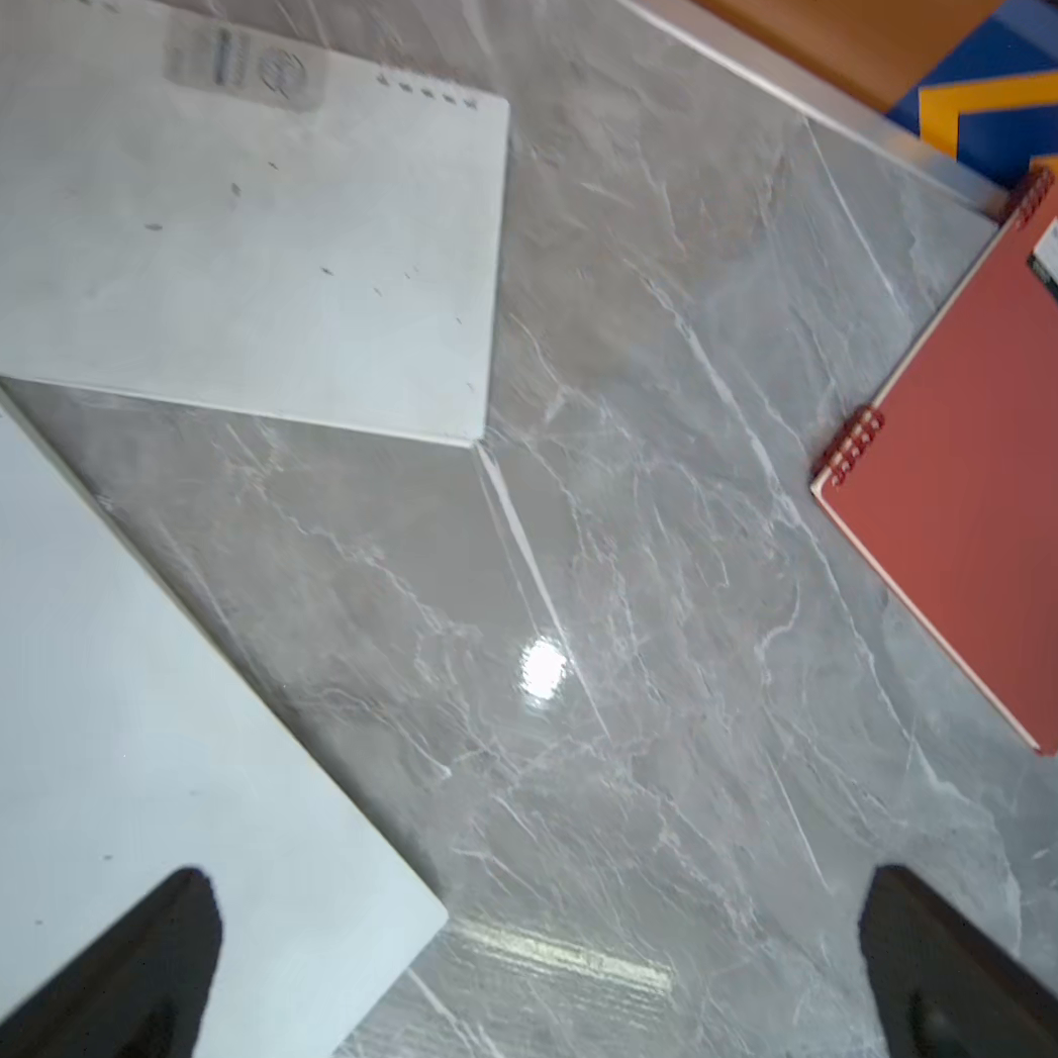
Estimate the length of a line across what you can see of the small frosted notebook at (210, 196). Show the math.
Physical span ≈ 15.6 cm
Edge pixels: (176, 403), (239, 25)
Apparent span = sqrt((239 - 176)^2 + (403 - 25)^2) = 383 px
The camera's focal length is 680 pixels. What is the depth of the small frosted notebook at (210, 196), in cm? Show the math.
Distance from the camera = focal length * physical span / apparent span = 680 * 15.6 / 383 = 27.7 cm
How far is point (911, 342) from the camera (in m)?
0.368
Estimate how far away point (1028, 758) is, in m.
0.352
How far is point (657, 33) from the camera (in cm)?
34.6
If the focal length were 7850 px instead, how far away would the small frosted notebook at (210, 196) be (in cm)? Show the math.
Distance from the camera = focal length * physical span / apparent span = 7850 * 15.6 / 383 = 319.7 cm
